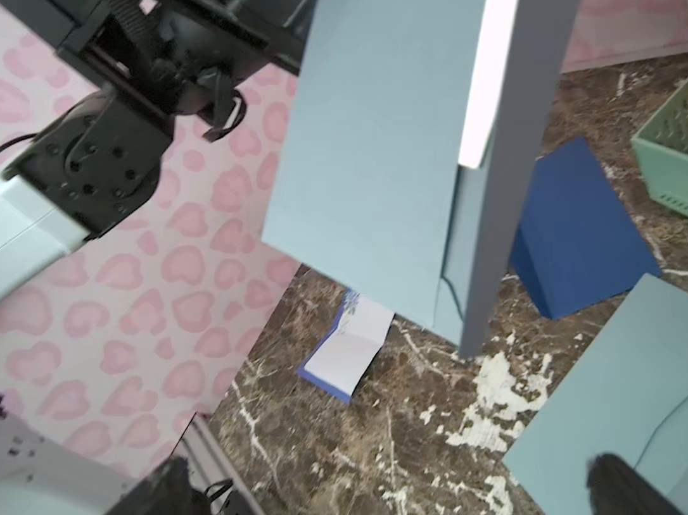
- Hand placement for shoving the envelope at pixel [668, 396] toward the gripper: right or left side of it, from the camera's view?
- right
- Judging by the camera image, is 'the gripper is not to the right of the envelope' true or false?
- true
